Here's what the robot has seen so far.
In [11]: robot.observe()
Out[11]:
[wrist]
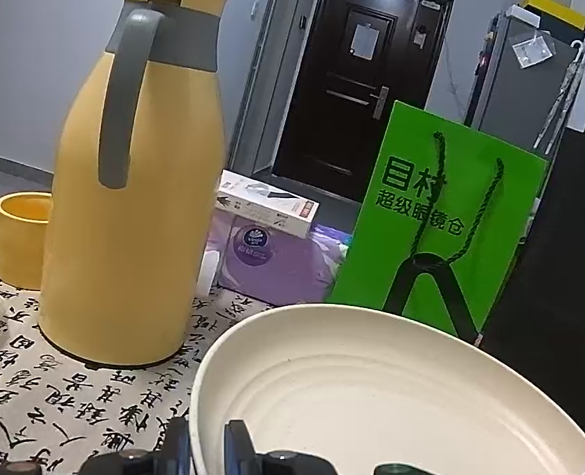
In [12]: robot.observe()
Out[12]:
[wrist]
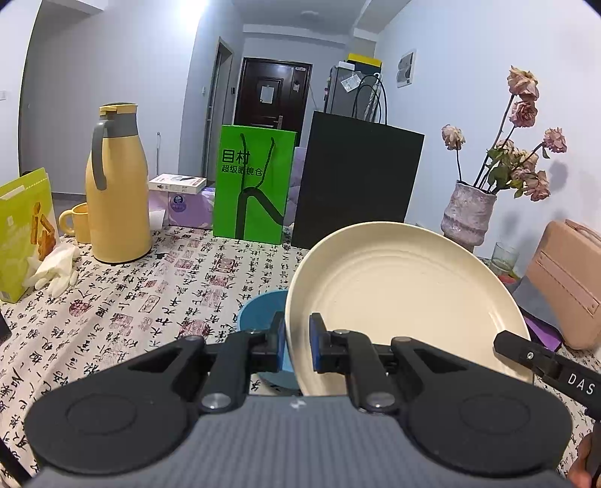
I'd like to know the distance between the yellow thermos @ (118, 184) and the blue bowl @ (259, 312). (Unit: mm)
about 358 mm
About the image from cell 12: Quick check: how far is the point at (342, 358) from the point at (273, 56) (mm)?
about 5222 mm
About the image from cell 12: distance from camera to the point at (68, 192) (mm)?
about 2647 mm
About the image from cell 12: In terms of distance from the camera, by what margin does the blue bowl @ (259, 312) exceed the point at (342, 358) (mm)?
about 275 mm
